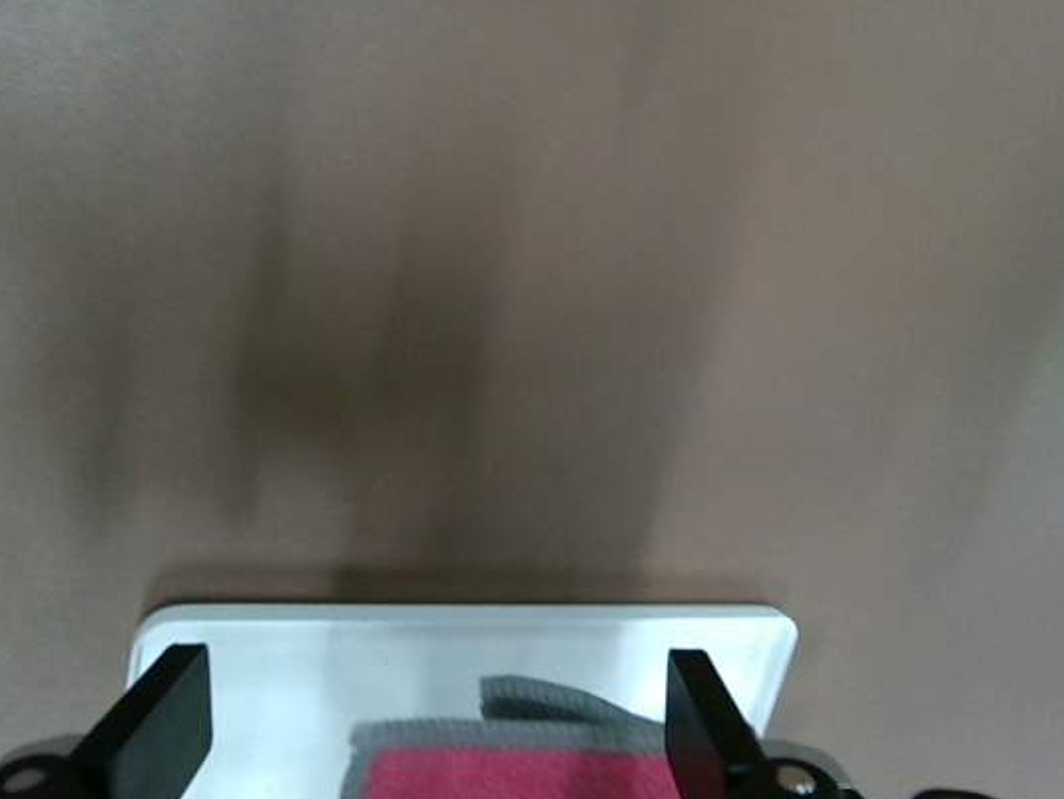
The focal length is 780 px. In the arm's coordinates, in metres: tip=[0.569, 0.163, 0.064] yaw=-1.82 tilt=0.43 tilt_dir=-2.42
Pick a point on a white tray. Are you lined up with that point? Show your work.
White tray: pixel (299, 672)
Going straight down, the gripper lands at: (365, 504)
Offset right in the picture ~ -0.025 m
Offset up in the picture ~ -0.050 m
Picture right, in the arm's axes = (cos(yaw), sin(yaw)) = (cos(-1.82), sin(-1.82)) = (-0.247, -0.969)
Picture up, in the arm's axes = (-sin(yaw), cos(yaw)) = (0.969, -0.247)
Move = offset right * picture right + offset up * picture up = -0.025 * (-0.247, -0.969) + (-0.050) * (0.969, -0.247) = (-0.042, 0.037) m
Goal = tip + move = (0.569, 0.163) + (-0.042, 0.037) = (0.527, 0.200) m
Length of the move = sqrt((-0.042)**2 + 0.037**2) = 0.056 m
Lined up (within 0.02 m)? 0.056 >= 0.02, so no
